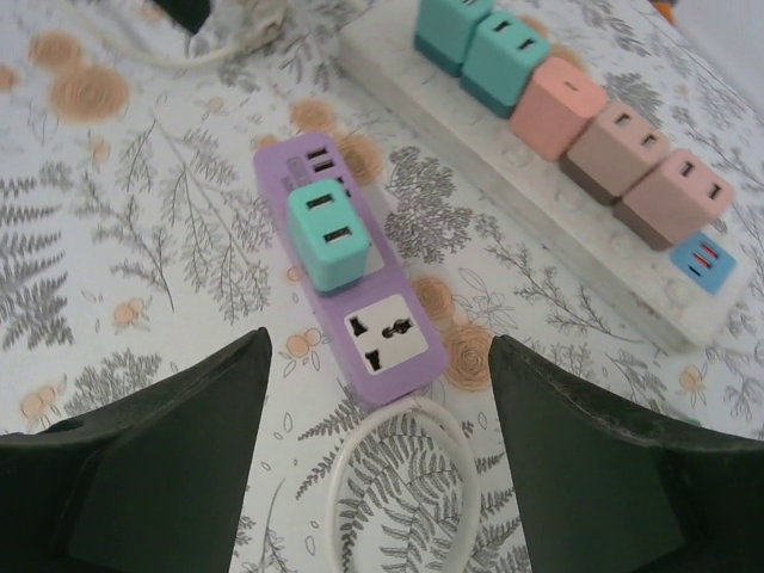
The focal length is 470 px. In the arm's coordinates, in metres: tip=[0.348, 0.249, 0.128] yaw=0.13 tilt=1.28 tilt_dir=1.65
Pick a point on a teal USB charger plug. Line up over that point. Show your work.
Teal USB charger plug: at (447, 23)
Where the gripper would land: (354, 394)
Gap right in the picture: about 0.045 m
Gap up in the picture: about 0.210 m
Picture right, in the arm's axes = (cos(yaw), sin(yaw)) = (cos(0.13), sin(0.13)) = (0.992, 0.130)
Picture up, in the arm's axes = (-sin(yaw), cos(yaw)) = (-0.130, 0.992)
Move = gap right * picture right + gap up * picture up = 0.045 * (0.992, 0.130) + 0.210 * (-0.130, 0.992) = (0.017, 0.214) m
Target = tip + move = (0.348, 0.249) + (0.017, 0.214) = (0.365, 0.463) m
Distance to move = sqrt(0.017^2 + 0.214^2) = 0.215 m
Lined up before the move (within 0.02 m)? 0.215 >= 0.02, so no
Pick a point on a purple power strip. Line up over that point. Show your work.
Purple power strip: at (388, 351)
Where the gripper would land: (354, 394)
Gap right in the picture: about 0.016 m
Gap up in the picture: about 0.020 m
Picture right, in the arm's axes = (cos(yaw), sin(yaw)) = (cos(0.13), sin(0.13)) = (0.992, 0.130)
Picture up, in the arm's axes = (-sin(yaw), cos(yaw)) = (-0.130, 0.992)
Move = gap right * picture right + gap up * picture up = 0.016 * (0.992, 0.130) + 0.020 * (-0.130, 0.992) = (0.013, 0.022) m
Target = tip + move = (0.348, 0.249) + (0.013, 0.022) = (0.361, 0.271) m
Distance to move = sqrt(0.013^2 + 0.022^2) = 0.026 m
Lined up before the move (within 0.02 m)? 0.026 >= 0.02, so no
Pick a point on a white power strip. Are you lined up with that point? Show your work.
White power strip: at (638, 279)
Where the gripper would land: (354, 394)
Gap right in the picture: about 0.163 m
Gap up in the picture: about 0.068 m
Picture right, in the arm's axes = (cos(yaw), sin(yaw)) = (cos(0.13), sin(0.13)) = (0.992, 0.130)
Picture up, in the arm's axes = (-sin(yaw), cos(yaw)) = (-0.130, 0.992)
Move = gap right * picture right + gap up * picture up = 0.163 * (0.992, 0.130) + 0.068 * (-0.130, 0.992) = (0.153, 0.089) m
Target = tip + move = (0.348, 0.249) + (0.153, 0.089) = (0.501, 0.338) m
Distance to move = sqrt(0.153^2 + 0.089^2) = 0.177 m
Lined up (within 0.02 m)? 0.177 >= 0.02, so no
